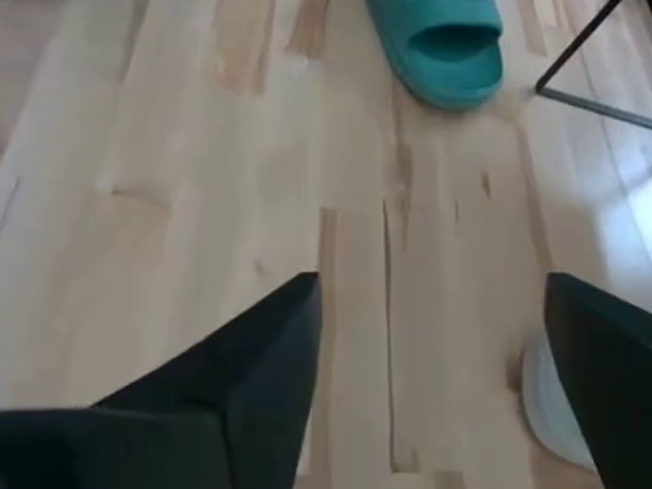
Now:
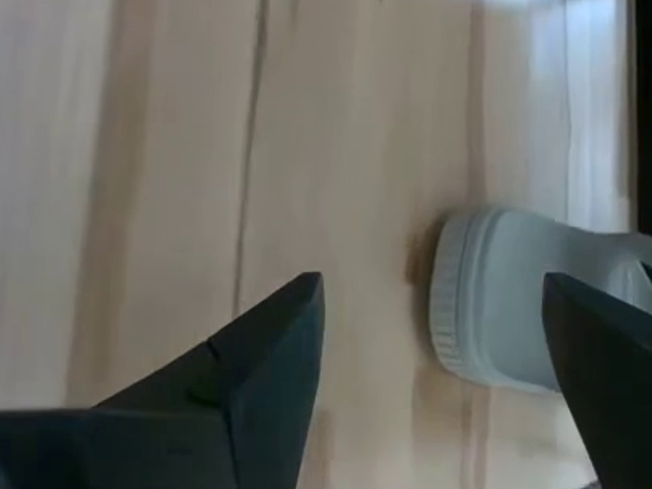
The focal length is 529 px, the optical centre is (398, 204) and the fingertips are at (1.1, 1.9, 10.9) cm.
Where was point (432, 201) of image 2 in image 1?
[520, 336]
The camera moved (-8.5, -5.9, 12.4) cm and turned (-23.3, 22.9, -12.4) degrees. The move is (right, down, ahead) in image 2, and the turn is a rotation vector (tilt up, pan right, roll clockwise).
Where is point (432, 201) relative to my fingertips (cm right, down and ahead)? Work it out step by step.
Match in image 1: (520, 336)
Lens distortion: small
Without the rotation = (520, 336) rotated by (23.3, -22.9, 12.4) degrees = (297, 115)
Disparity in x = 297 - 432 = -135 px
Pixels from centre = 297 - 398 = -101 px
Depth = (focal length × move right - pixels from centre × move ahead) / disparity = (529 × (-8.5) - (-101) × 12.4) / (-135) = (-4496.5 - (-1252.4)) / (-135) = -3244.1 / (-135) = 24.0 cm
Right of the camera = (x - centre x) × depth / focal length = (432 - 398) × 24.0 / 529 = 1.5 cm
Down from the camera = (y - centre y) × depth / focal length = (201 - 204) × 24.0 / 529 = -0.1 cm
From the fingertips = (right, down, depth) - fingertips = (1.5, -0.1, 24.0) - (1.1, 1.9, 10.9) = (0.4, -2.0, 13.1) cm
Would closing now pinch that exact spot? no
